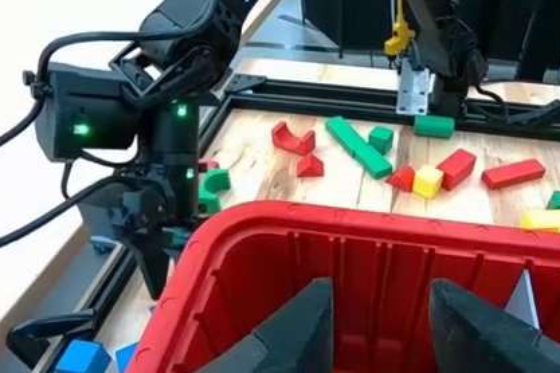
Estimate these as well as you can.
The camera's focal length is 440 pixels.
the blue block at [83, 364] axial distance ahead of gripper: 23.4 centimeters
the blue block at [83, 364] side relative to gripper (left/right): left
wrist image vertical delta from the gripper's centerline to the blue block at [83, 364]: down 20.7 centimeters
